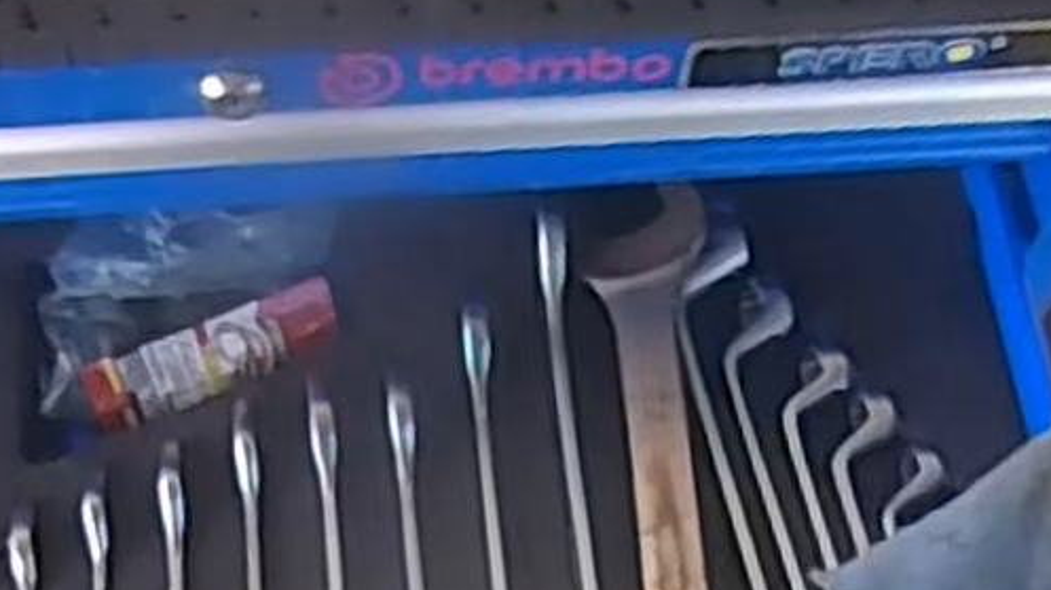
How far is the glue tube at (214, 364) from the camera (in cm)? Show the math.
Opposite edges: (61, 410), (335, 305)
Physical span ~ 11.3 cm
Apparent span = sqrt((335 - 61)**2 + (410 - 305)**2) = 293 px
Focal length ~ 1610 px
Depth = focal length * physical span / apparent span = 1610 * 11.3 / 293 = 62.1 cm
